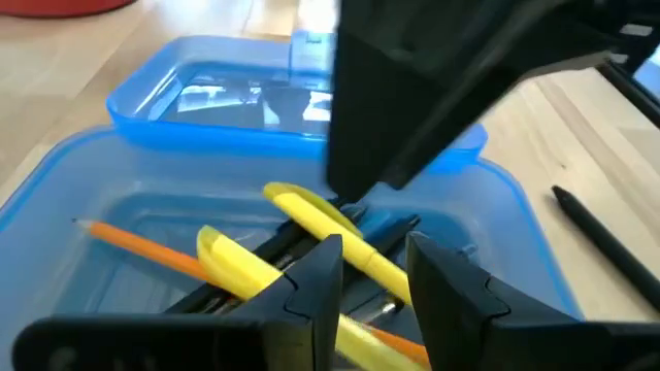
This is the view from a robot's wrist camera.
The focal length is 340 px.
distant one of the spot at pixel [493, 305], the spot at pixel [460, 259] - The spot at pixel [460, 259]
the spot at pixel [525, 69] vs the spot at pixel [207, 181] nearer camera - The spot at pixel [525, 69]
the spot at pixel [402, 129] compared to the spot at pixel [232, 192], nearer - The spot at pixel [402, 129]
